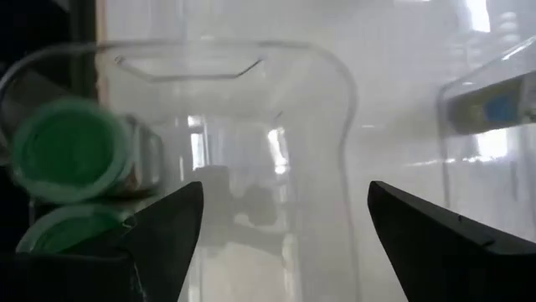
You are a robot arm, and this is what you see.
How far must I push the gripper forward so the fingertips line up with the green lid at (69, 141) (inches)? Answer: approx. 0.4 inches
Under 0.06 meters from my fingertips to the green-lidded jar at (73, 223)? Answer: nope
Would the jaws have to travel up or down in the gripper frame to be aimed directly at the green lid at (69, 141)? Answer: up
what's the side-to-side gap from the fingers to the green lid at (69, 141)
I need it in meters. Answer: 0.092 meters left
